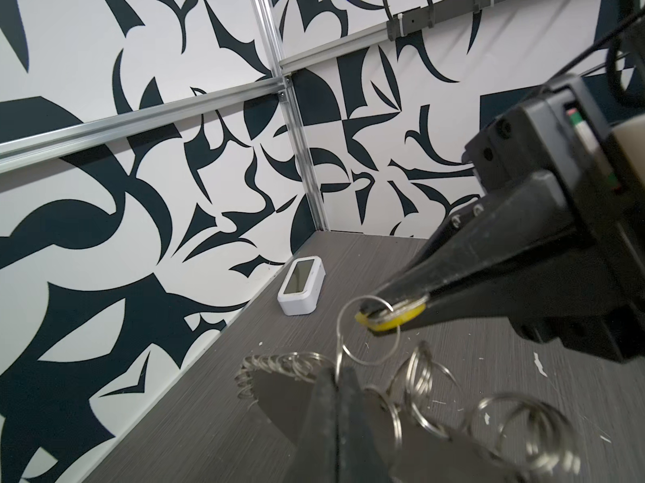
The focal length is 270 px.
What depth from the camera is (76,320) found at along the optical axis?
0.434 metres

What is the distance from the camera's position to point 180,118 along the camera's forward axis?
0.505 meters

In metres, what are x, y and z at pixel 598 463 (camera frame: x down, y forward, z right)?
(0.217, 0.277, 0.287)

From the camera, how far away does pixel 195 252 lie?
0.584 m

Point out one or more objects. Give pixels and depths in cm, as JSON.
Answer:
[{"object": "yellow key", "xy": [394, 319], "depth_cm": 9.9}]

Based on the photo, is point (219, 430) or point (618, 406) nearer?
point (618, 406)

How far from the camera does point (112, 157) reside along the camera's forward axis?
1.487 feet

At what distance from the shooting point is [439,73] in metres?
0.545

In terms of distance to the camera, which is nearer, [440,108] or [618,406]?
[618,406]

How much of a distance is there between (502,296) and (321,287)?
0.556m

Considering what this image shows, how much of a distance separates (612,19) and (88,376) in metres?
0.978

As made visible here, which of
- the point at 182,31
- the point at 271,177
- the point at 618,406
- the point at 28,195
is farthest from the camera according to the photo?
the point at 271,177

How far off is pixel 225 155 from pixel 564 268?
648 mm

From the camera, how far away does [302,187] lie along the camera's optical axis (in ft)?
2.808

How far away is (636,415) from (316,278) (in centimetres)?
49.0

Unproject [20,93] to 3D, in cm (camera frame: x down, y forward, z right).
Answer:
(-18.1, 36.3, -39.3)

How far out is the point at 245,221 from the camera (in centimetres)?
68.7

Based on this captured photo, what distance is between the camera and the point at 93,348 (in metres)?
0.454
